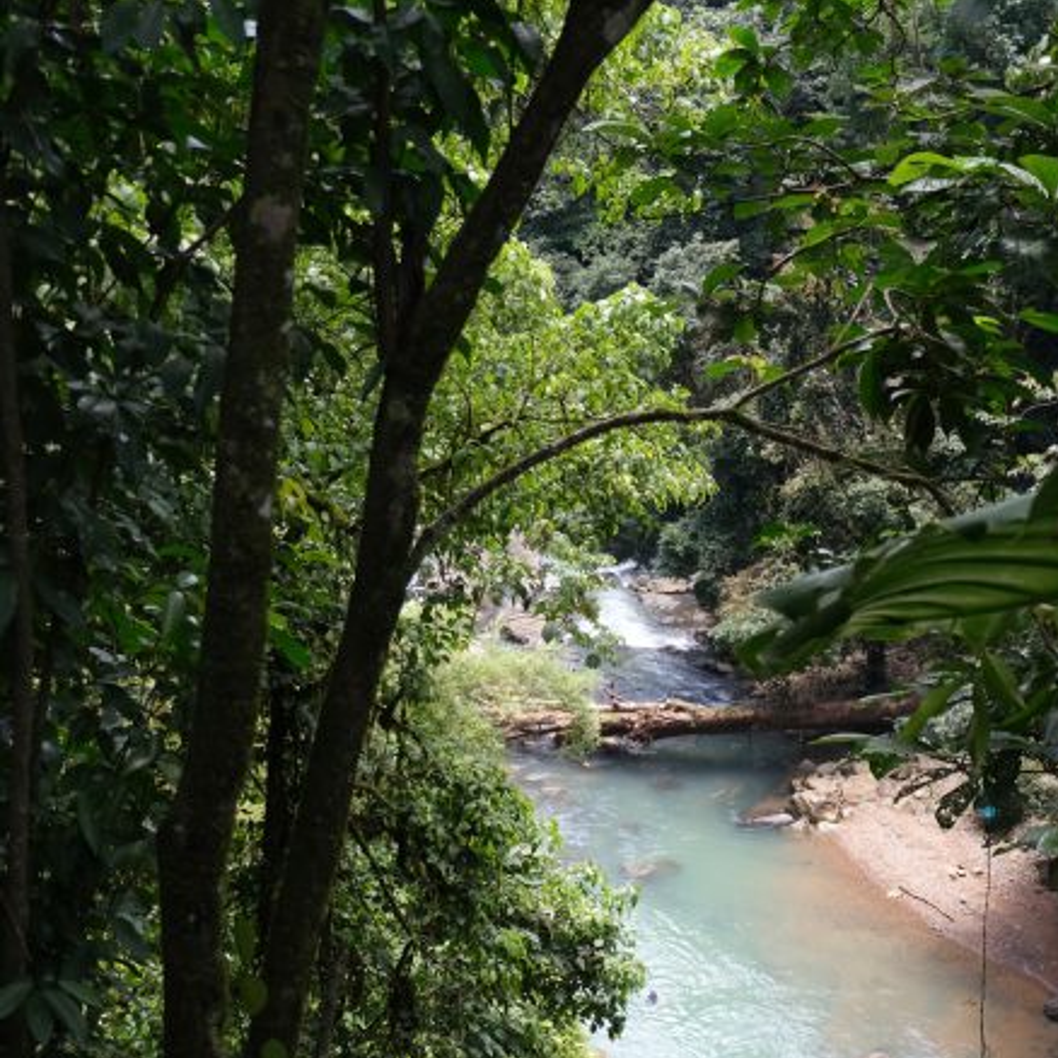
| closer: the thin branch seen at column 665, row 416 or the large broad green leaf seen at column 1044, row 544 | The large broad green leaf |
| point-to-point distance the large broad green leaf seen at column 1044, row 544–the thin branch seen at column 665, row 416 | 1.5 meters |
